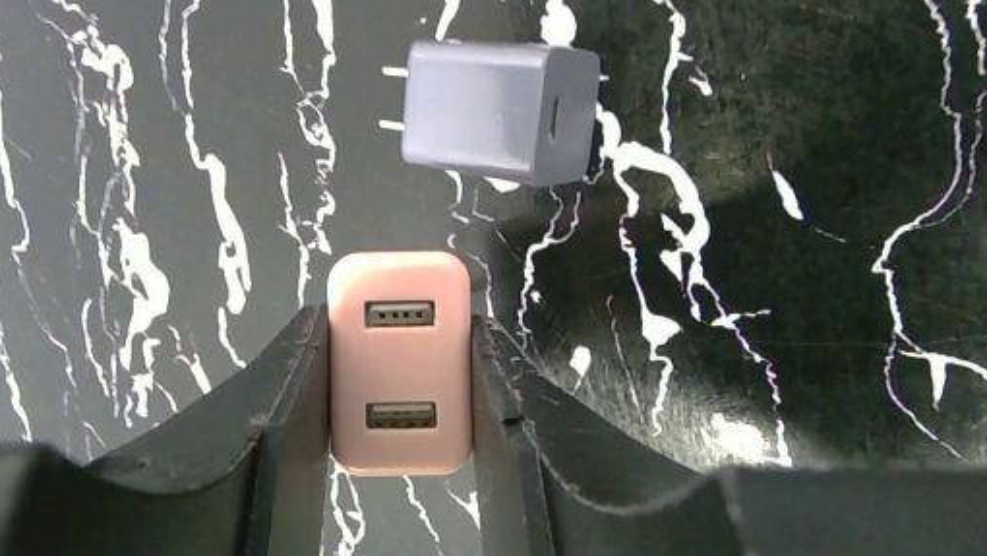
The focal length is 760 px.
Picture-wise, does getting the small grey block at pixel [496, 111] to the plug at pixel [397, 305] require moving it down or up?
down
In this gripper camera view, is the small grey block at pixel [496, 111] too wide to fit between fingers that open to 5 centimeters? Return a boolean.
false
